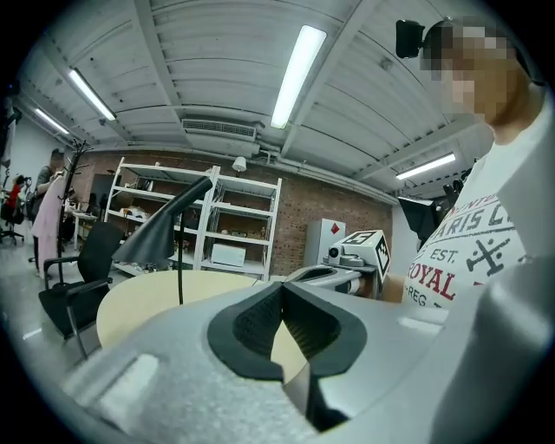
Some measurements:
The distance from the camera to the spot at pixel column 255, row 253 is 237.8 centimetres.
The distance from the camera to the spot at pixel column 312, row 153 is 242.8 centimetres.
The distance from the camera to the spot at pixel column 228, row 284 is 83.3 centimetres.
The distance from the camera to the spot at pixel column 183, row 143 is 226.0 centimetres.
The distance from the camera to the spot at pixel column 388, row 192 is 315.0 centimetres.
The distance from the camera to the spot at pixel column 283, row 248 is 252.1 centimetres.
